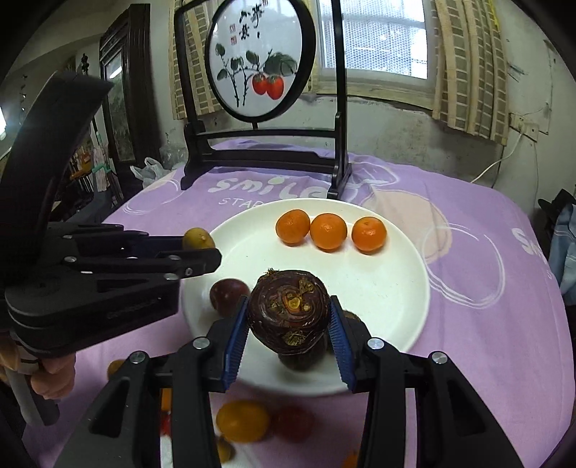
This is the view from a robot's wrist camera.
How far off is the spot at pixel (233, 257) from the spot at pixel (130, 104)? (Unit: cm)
148 cm.
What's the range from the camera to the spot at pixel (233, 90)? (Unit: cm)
36 cm.
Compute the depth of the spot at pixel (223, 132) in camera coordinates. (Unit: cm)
42 cm.
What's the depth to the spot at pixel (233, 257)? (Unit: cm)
27 cm.
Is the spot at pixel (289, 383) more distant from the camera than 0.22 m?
No.
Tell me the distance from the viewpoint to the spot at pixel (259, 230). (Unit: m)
0.30 m.
